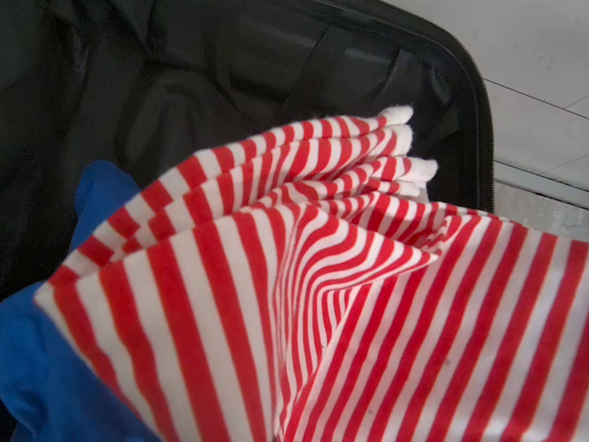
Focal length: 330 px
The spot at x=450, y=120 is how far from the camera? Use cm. Depth: 31.8 cm.
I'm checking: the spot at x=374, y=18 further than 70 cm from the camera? no
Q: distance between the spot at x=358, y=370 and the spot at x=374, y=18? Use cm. Estimated: 26.4 cm.
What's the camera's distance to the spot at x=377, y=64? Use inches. Its depth is about 12.3 in.
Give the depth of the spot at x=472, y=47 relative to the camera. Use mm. It's 351 mm away.
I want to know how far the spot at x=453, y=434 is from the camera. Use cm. It's about 14.0 cm away.
